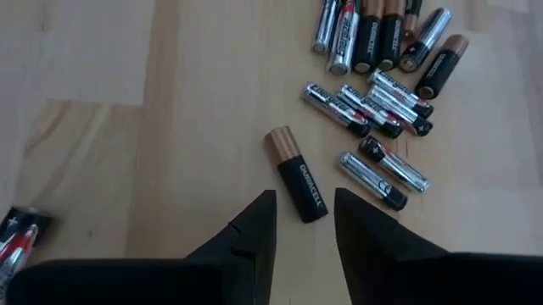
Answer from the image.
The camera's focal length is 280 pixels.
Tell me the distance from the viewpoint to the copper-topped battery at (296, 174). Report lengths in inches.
5.3 inches
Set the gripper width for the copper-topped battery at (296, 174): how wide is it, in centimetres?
1.4 centimetres
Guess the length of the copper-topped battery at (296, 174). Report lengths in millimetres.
50 millimetres
